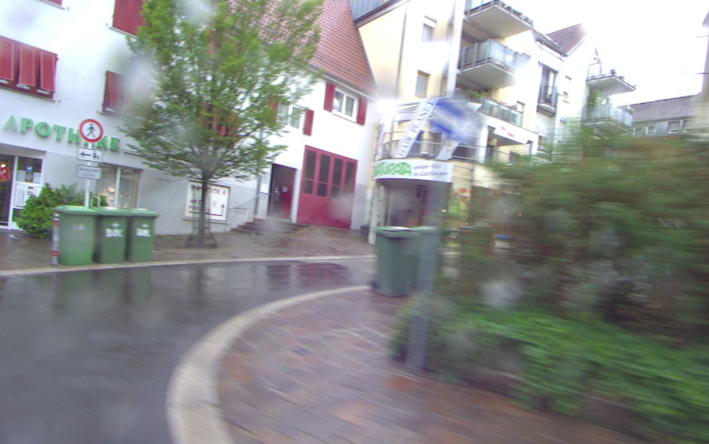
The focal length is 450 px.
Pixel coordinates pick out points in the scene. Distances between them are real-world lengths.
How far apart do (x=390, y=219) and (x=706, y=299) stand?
18.7 meters

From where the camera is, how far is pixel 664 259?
3.59m

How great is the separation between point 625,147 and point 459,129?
4.76 ft

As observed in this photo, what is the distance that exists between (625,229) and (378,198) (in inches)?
614

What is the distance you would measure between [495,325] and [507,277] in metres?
0.66

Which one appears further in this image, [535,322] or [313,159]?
[313,159]

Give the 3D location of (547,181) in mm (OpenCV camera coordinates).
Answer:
(1844, -368, 4262)

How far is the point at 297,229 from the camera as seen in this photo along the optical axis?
61.0 ft

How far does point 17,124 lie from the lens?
43.2 feet

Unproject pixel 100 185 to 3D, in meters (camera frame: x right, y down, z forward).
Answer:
(-8.29, -1.14, 15.32)

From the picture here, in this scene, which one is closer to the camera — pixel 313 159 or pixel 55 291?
pixel 55 291

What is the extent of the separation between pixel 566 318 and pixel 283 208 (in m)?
17.8

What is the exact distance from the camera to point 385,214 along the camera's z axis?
2153 cm

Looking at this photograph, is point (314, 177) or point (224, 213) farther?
point (314, 177)

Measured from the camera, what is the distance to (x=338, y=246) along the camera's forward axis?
1503cm

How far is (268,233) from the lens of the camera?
17662 millimetres

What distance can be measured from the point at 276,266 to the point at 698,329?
27.1 feet

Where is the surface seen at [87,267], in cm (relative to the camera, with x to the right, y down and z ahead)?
(-501, 82, 875)

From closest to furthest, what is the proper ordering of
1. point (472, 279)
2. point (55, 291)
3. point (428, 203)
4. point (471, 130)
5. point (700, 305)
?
point (700, 305) < point (471, 130) < point (472, 279) < point (55, 291) < point (428, 203)

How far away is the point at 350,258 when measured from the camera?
12.7 m

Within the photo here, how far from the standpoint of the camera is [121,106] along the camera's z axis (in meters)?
14.8

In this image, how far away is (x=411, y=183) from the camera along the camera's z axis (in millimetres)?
19371

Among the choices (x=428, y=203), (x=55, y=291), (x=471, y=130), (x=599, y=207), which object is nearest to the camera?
(x=599, y=207)
